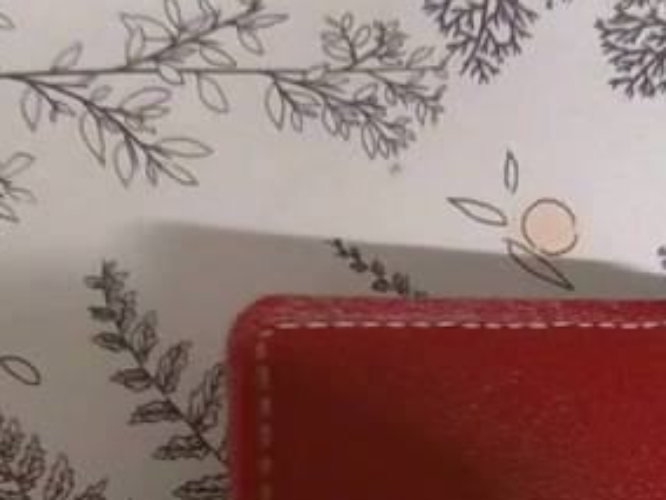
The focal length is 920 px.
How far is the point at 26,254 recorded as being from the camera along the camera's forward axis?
0.105m

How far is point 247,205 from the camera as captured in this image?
11.2 centimetres

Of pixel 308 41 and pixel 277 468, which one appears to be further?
pixel 308 41

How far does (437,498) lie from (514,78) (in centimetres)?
5.7

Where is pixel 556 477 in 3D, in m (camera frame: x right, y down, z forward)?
(0.024, 0.025, 0.100)

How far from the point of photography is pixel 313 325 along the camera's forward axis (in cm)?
9.3

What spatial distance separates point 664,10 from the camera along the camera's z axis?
13.1cm

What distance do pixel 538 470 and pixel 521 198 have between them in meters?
0.037

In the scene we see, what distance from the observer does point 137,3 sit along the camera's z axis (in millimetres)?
114

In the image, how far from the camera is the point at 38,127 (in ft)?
0.356

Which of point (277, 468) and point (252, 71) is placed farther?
point (252, 71)

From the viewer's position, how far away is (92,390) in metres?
0.104

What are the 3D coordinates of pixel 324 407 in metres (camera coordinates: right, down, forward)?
(-0.001, 0.016, 0.092)

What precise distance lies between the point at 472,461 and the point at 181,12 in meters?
0.064

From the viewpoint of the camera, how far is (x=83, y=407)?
0.103 metres

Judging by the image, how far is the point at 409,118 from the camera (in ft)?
0.392

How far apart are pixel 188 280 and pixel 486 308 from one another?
0.035m

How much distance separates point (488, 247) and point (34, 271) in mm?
56

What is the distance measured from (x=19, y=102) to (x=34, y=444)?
4.1 centimetres

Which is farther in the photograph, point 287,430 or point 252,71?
point 252,71

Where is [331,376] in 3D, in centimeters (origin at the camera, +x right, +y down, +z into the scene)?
(0.0, 1.3, 9.3)
